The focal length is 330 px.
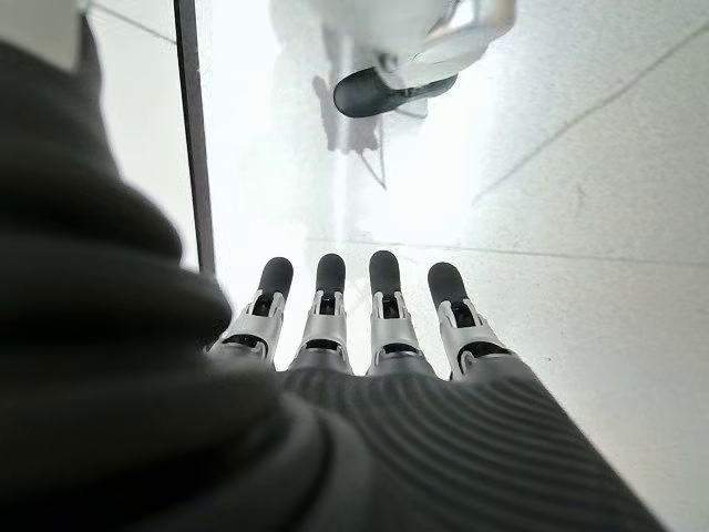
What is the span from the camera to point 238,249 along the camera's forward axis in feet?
1.924

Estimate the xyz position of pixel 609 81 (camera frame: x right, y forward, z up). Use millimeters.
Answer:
(363, 414, 240)

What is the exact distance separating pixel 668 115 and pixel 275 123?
1.741ft

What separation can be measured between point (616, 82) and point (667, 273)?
0.897 feet

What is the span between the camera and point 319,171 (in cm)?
52.9

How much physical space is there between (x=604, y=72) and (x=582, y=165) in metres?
0.115

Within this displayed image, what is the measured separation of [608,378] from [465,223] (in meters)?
0.340

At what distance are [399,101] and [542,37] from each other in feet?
0.631

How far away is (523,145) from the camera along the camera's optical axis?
0.459 metres

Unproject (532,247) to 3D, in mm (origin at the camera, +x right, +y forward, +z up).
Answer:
(308, 493, 32)

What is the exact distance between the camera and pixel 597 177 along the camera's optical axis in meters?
0.448

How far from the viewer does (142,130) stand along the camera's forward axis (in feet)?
1.309

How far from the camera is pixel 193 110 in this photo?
1.713ft

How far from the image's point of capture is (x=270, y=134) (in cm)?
52.7

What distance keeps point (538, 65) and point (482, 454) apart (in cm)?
54.1

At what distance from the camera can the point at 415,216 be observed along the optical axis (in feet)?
1.701

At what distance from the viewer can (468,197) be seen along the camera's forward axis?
0.494 meters

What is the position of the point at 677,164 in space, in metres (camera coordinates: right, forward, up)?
(0.461, 0.420, 0.137)
